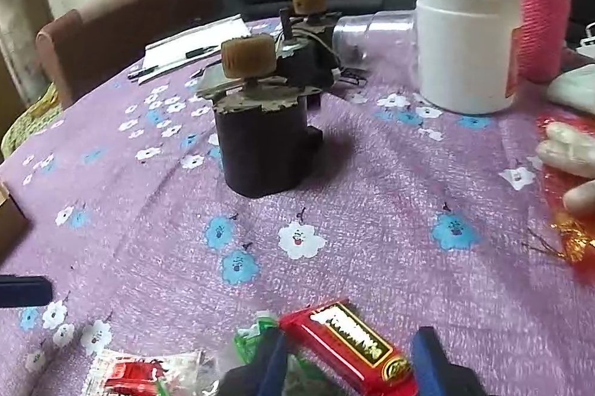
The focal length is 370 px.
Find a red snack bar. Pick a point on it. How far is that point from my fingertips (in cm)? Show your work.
Where the fingertips would meet: pixel (353, 340), depth: about 12.9 cm
Red snack bar: pixel (377, 370), depth: about 12.4 cm
Forward = object depth - fingertip depth = 12.4 - 12.9 = -0.5 cm
Right of the fingertips: about 0.8 cm
Down from the fingertips: about 1.0 cm
Distance = sqrt(forward^2 + right^2 + down^2) = sqrt((-0.5)^2 + 0.8^2 + 1.0^2) = 1.4 cm
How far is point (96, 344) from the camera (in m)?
0.160
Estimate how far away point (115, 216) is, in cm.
22.7
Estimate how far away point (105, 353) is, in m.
0.155
